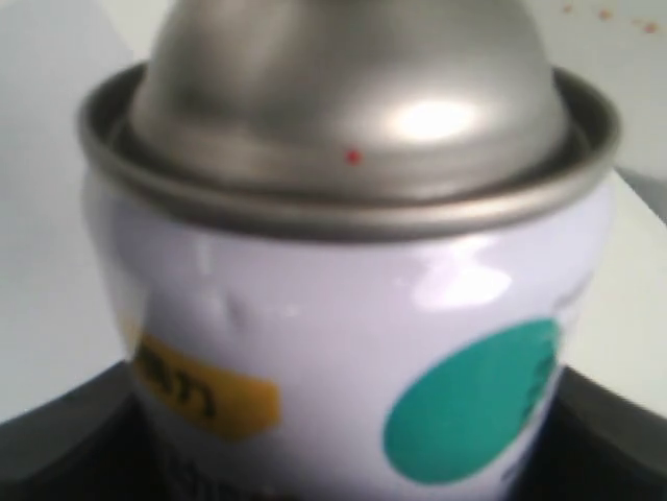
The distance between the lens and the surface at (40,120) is 31 cm.
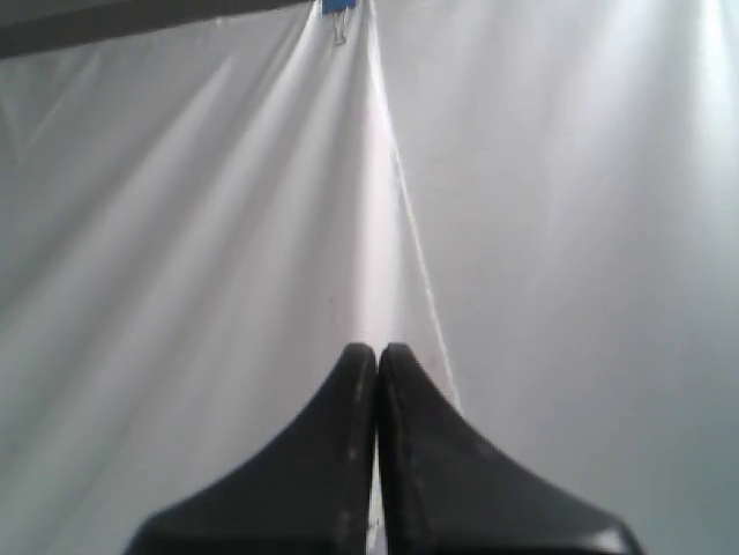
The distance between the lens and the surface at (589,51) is 75 cm.
